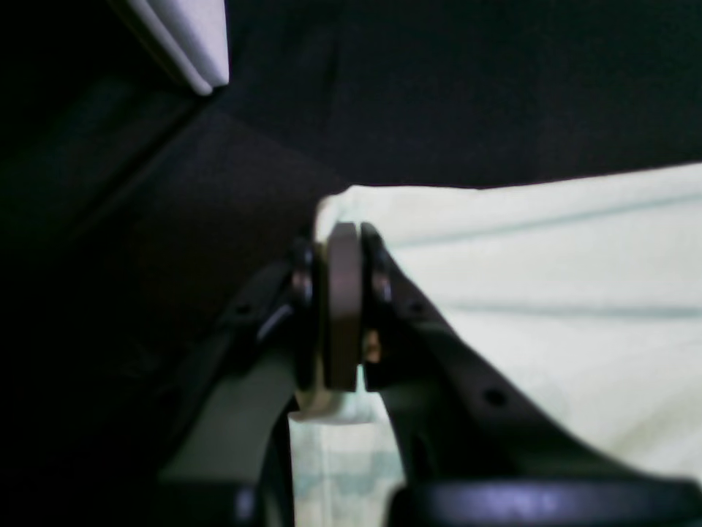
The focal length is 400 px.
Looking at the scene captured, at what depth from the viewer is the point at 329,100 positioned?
22.6cm

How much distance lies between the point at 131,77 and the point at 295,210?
138mm

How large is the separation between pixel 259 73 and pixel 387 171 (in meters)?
0.10

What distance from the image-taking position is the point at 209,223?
0.742 ft

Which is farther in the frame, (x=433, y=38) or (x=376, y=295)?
(x=433, y=38)

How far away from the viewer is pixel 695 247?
6.86 inches

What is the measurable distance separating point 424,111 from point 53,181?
231 mm

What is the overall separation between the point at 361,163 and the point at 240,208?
7.3 centimetres

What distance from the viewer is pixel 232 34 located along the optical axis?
0.24 metres

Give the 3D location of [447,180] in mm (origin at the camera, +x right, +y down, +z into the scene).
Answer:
(51, -44, 214)

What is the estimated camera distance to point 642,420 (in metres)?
0.17

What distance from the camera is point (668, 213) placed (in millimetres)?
178

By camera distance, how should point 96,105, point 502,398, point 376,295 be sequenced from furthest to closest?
point 96,105
point 376,295
point 502,398

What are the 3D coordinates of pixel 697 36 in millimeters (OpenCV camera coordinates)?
(177, -116, 208)

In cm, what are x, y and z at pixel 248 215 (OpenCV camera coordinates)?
(-5.8, -2.7, 22.4)

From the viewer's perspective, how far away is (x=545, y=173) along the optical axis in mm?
209

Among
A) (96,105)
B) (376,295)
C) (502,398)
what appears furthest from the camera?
(96,105)

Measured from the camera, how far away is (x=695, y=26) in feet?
0.68

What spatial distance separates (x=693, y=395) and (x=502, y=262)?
94 mm

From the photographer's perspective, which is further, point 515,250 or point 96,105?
point 96,105

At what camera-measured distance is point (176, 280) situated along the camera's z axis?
0.23 meters

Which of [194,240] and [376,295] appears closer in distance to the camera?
[376,295]

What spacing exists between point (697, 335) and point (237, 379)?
20.0 cm
